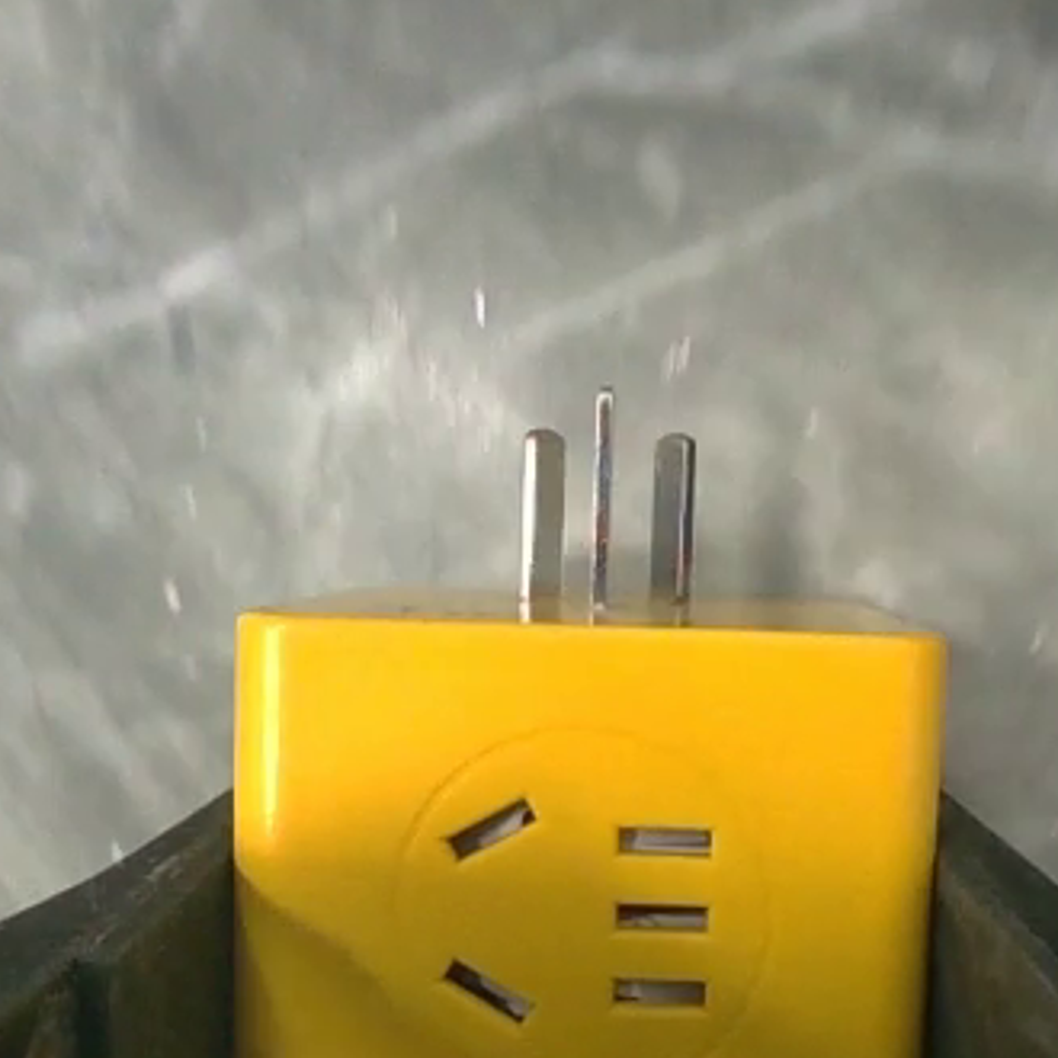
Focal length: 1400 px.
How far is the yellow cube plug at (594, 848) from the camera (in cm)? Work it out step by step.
True size ≈ 5.7 cm
Endpoints: (237, 836), (929, 861)
Size in the image = √((929 − 237)² + (861 − 836)²) = 692 px
Distance from the camera = focal length × true size ÷ size in the image = 1400 × 5.7 ÷ 692 = 11.5 cm
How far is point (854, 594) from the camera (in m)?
0.175
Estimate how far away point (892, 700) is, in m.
0.112
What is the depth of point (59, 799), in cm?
22.9
